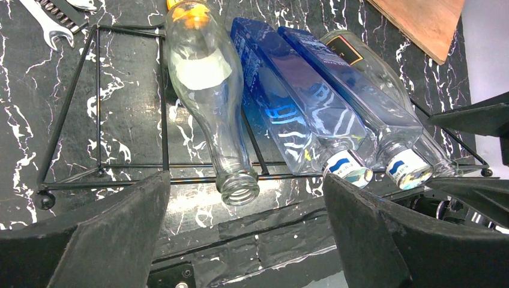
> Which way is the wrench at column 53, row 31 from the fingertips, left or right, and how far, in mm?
It's 255 mm left.
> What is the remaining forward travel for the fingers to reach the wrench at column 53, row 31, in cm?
Approximately 24.8 cm.
